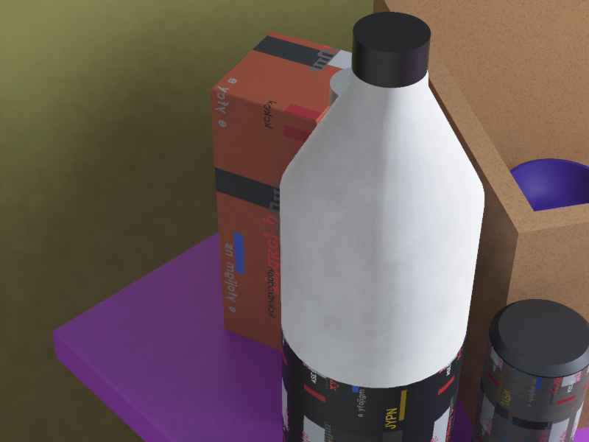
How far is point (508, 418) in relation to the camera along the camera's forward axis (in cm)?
55.9

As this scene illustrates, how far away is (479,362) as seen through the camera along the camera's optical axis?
640mm

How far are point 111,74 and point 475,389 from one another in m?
0.419

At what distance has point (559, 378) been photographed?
1.745 ft

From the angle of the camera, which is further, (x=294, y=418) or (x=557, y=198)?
(x=557, y=198)

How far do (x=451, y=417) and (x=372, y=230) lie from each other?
0.484 feet

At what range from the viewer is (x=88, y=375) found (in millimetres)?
721

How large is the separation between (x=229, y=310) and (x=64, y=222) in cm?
28.1

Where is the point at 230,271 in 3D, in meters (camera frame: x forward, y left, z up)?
(0.695, 0.040, -0.032)

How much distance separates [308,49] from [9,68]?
291 millimetres

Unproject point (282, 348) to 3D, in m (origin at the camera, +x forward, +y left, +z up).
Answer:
(0.531, 0.006, -0.061)

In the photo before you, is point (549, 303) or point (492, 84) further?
point (492, 84)

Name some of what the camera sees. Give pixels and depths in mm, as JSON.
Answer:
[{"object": "bottle", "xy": [378, 253], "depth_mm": 442}]

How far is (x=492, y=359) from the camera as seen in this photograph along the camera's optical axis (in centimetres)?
55.0

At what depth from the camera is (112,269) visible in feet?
3.346

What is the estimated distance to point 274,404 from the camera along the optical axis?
68.6 centimetres

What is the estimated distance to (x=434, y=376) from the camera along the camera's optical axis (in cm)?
50.0

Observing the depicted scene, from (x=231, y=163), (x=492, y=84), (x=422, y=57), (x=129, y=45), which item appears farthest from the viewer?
(x=129, y=45)
